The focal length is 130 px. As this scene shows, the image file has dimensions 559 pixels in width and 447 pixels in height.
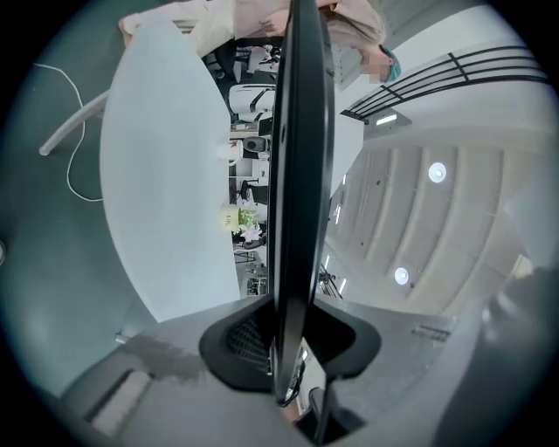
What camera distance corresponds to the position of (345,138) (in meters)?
2.788

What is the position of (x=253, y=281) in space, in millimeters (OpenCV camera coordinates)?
(-1336, 2572, 5751)

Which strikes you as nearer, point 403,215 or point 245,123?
point 245,123

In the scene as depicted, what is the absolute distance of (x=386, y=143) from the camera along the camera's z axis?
138.29 inches

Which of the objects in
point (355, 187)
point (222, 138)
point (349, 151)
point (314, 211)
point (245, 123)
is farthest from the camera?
point (355, 187)

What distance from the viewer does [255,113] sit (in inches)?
79.22

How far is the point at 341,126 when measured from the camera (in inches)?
104.59

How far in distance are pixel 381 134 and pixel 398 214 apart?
2.867 metres

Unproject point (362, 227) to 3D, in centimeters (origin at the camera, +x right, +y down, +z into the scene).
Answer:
(363.4, 5.9, 543.4)

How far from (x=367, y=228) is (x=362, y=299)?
3.156m

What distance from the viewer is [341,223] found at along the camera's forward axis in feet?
22.343

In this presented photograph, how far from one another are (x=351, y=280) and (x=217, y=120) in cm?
698.2

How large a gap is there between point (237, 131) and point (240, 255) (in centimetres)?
297.5

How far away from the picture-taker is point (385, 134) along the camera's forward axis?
3096mm

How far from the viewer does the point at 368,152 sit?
192.04 inches

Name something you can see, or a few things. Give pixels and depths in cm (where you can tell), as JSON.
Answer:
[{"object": "desk", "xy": [165, 175]}, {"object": "keyboard", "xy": [300, 175], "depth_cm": 6.0}]

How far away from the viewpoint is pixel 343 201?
6.650m

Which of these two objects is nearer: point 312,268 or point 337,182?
point 312,268
